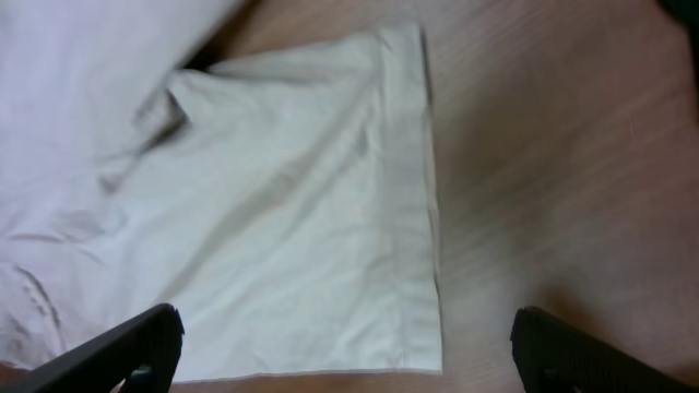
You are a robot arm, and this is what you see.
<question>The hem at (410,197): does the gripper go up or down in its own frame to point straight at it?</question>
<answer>Down.</answer>
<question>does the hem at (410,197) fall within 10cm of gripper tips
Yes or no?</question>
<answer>No.</answer>
